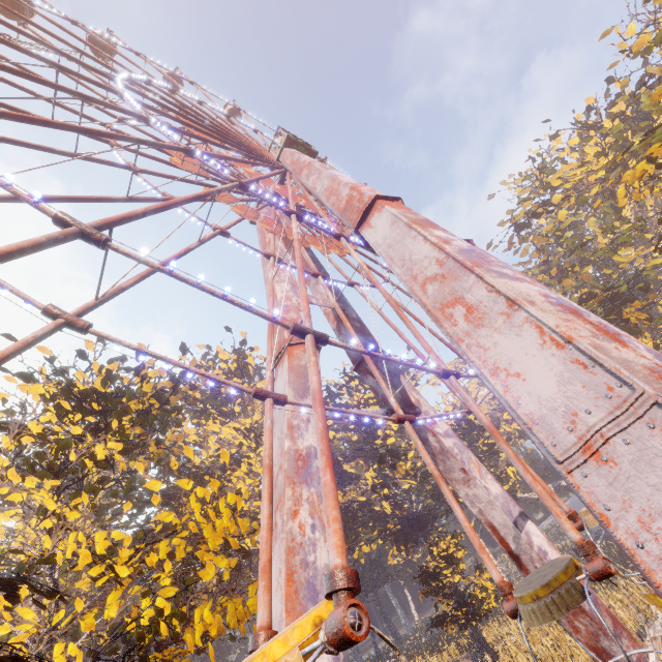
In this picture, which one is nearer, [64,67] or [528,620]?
[528,620]

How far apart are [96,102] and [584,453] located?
15881mm

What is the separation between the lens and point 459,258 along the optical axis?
548cm

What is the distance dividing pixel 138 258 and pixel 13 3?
2850 centimetres

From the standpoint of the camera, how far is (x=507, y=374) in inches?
157

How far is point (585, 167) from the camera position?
77.5 feet

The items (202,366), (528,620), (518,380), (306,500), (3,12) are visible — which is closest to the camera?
(518,380)

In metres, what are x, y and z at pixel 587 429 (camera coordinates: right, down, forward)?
(2.39, 0.92, 3.09)

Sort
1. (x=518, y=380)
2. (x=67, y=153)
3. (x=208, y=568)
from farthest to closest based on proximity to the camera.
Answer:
(x=67, y=153)
(x=208, y=568)
(x=518, y=380)

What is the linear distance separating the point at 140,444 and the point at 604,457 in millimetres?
17817

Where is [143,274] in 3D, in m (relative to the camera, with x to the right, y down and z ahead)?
(-4.90, -1.47, 8.64)

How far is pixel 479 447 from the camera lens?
34.1m

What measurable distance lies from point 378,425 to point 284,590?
105ft

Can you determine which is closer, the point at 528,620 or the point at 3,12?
the point at 528,620

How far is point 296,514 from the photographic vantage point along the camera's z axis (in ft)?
25.8

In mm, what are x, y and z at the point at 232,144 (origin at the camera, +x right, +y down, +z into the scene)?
(-5125, -9686, 17172)

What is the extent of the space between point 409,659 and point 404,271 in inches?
1992

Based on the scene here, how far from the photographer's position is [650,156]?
1338cm

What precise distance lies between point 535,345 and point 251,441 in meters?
32.2

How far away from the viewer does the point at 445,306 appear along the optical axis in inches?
212

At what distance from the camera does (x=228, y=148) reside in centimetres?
1603

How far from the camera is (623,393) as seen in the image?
2941mm

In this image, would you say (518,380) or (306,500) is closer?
(518,380)
